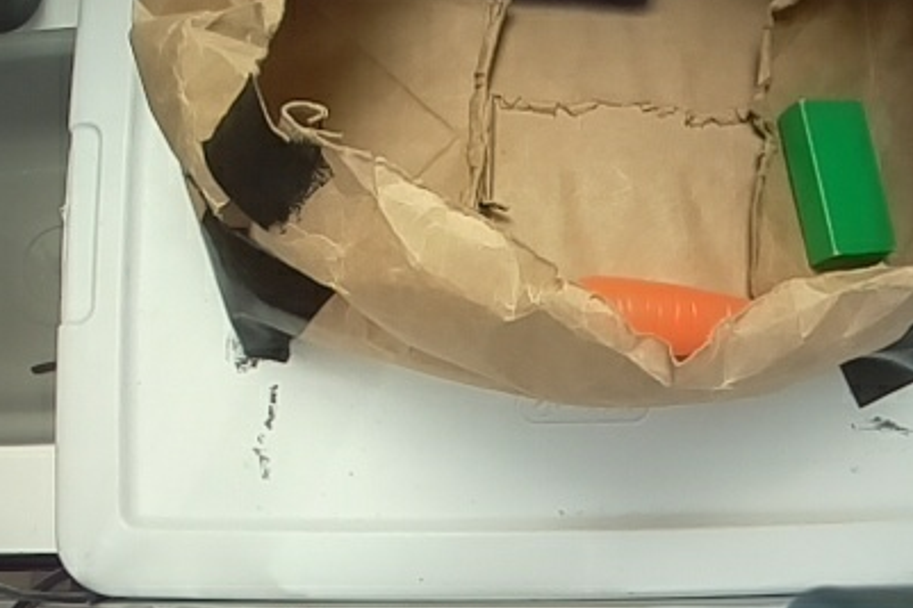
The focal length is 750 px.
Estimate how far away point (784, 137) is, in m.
0.280
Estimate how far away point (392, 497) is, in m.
0.280
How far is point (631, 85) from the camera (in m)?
0.290
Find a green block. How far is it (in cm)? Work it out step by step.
Position in the image: (832, 167)
Edge pixels: (793, 192), (877, 173)
Size in pixels = √((877 - 793)² + (192 - 173)²) = 86 px
Actual size ≈ 3.1 cm
Distance from the camera = focal length × actual size / size in pixels = 750 × 3.1 / 86 = 27.0 cm
